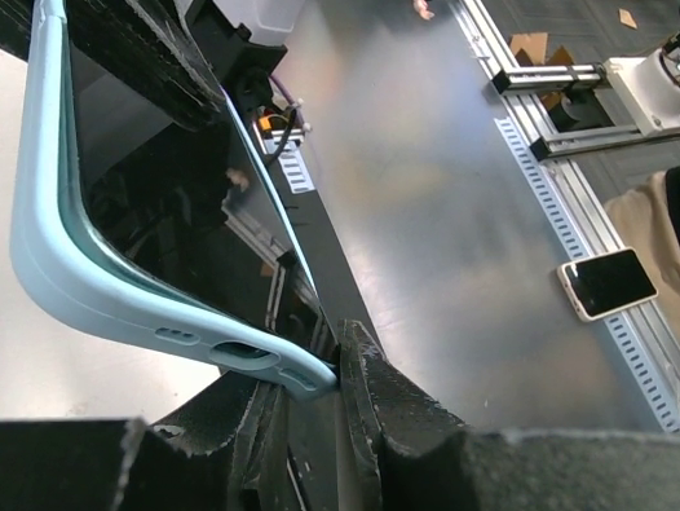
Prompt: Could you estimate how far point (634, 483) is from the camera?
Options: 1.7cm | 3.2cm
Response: 3.2cm

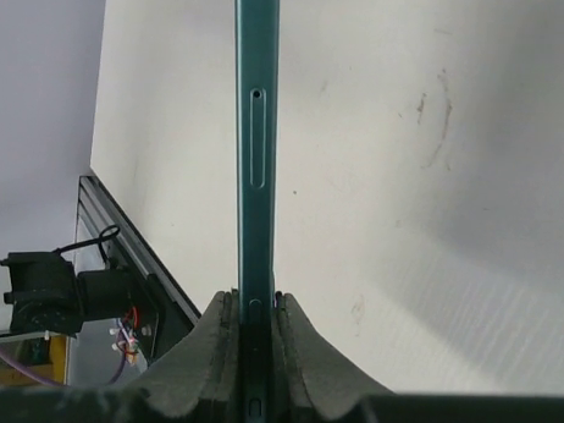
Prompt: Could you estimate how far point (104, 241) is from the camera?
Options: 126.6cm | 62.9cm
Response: 62.9cm

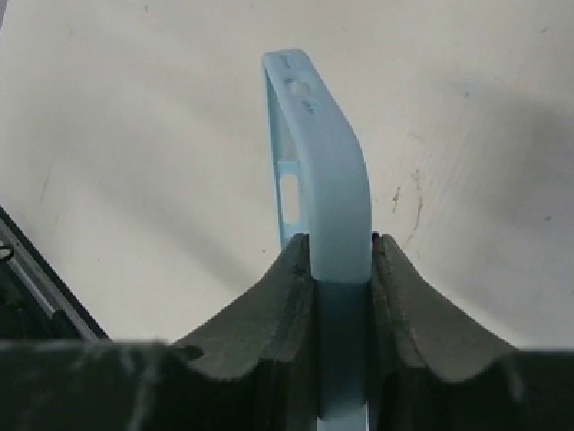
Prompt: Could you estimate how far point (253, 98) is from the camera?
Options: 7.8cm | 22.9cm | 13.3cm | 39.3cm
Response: 39.3cm

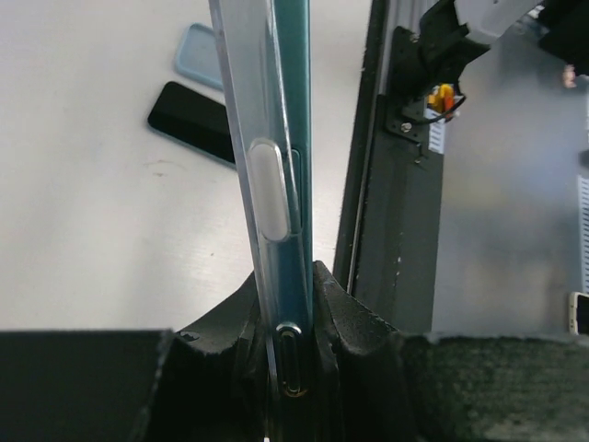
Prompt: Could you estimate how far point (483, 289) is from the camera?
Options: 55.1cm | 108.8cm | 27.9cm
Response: 55.1cm

